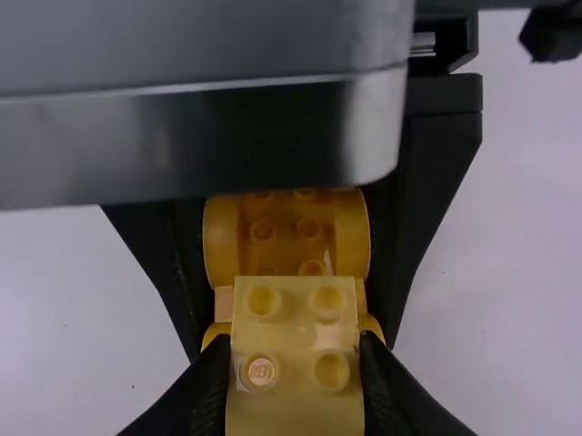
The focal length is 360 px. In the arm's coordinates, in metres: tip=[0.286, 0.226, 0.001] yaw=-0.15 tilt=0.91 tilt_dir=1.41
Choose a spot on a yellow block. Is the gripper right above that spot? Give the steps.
Yellow block: at (296, 345)
Spot straight below the gripper: (294, 352)
Offset right in the image ≈ 0.000 m
Offset up in the image ≈ 0.001 m
Image right, in the arm's axes = (cos(yaw), sin(yaw)) = (cos(-0.15), sin(-0.15)) = (0.989, -0.149)
Image up, in the arm's axes = (-sin(yaw), cos(yaw)) = (0.149, 0.989)
Move = offset right * image right + offset up * image up = 0.000 * (0.989, -0.149) + 0.001 * (0.149, 0.989) = (0.000, 0.001) m
New position = tip + move = (0.286, 0.226) + (0.000, 0.001) = (0.286, 0.227) m
Length of the move = sqrt(0.000^2 + 0.001^2) = 0.001 m
Lined up (within 0.02 m)? 0.001 < 0.02, so yes
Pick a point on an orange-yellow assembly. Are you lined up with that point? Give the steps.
Orange-yellow assembly: at (283, 230)
Spot straight below the gripper: (294, 352)
Offset right in the image ≈ -0.003 m
Offset up in the image ≈ 0.035 m
Image right, in the arm's axes = (cos(yaw), sin(yaw)) = (cos(-0.15), sin(-0.15)) = (0.989, -0.149)
Image up, in the arm's axes = (-sin(yaw), cos(yaw)) = (0.149, 0.989)
Move = offset right * image right + offset up * image up = -0.003 * (0.989, -0.149) + 0.035 * (0.149, 0.989) = (0.002, 0.035) m
New position = tip + move = (0.286, 0.226) + (0.002, 0.035) = (0.288, 0.261) m
Length of the move = sqrt(0.002^2 + 0.035^2) = 0.035 m
Lined up (within 0.02 m)? 0.035 >= 0.02, so no
